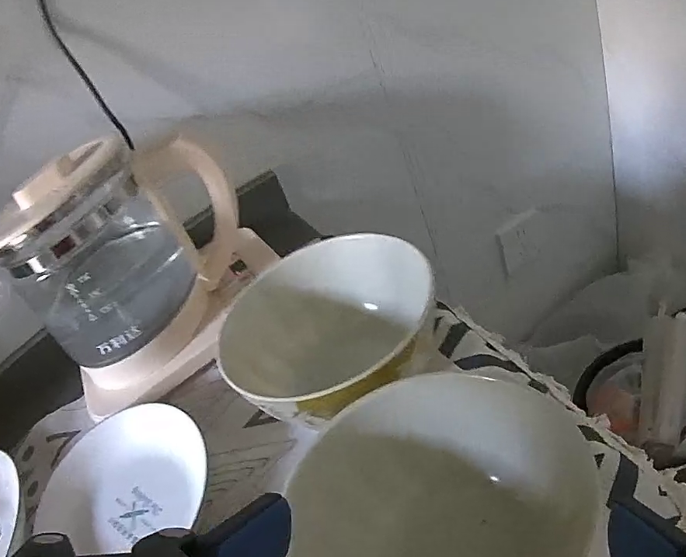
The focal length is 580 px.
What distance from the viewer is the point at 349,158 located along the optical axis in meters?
0.689

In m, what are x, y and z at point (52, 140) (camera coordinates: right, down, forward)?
(-0.292, -0.143, 0.513)

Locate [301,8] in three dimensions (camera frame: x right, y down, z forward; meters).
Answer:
(-0.054, -0.291, 0.577)

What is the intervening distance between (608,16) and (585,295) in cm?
48.4

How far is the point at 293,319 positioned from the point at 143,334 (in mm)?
128

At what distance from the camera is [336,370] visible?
0.426m

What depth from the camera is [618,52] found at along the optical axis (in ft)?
2.526

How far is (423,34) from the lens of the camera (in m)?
0.658

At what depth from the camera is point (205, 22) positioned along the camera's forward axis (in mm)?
538

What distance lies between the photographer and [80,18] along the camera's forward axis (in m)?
0.475

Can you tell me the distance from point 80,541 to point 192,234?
1.090 feet

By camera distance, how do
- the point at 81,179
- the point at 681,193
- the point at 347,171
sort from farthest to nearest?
the point at 681,193 > the point at 347,171 > the point at 81,179

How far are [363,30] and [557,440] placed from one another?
0.524 meters

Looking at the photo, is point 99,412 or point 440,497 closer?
point 440,497

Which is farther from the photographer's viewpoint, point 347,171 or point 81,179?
point 347,171

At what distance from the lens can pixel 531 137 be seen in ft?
2.661

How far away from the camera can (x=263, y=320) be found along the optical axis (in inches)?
16.45

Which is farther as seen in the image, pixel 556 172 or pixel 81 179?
pixel 556 172

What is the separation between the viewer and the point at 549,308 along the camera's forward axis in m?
0.998

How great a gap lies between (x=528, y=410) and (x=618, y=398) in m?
0.528

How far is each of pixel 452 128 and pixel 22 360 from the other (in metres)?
0.595

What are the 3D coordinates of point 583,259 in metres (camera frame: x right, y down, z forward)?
(0.438, -0.042, 0.996)

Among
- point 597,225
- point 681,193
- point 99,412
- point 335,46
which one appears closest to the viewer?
point 99,412
